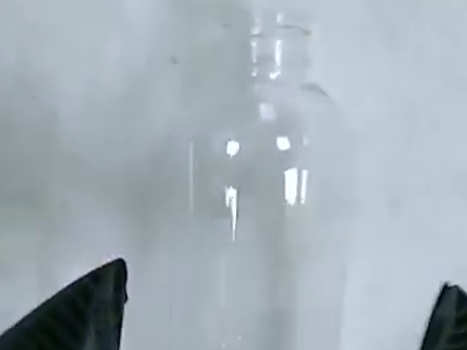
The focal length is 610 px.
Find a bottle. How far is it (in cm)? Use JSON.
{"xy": [257, 297], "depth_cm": 17.6}
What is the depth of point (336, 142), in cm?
16.6
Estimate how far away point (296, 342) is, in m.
0.18
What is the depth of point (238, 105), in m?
0.16
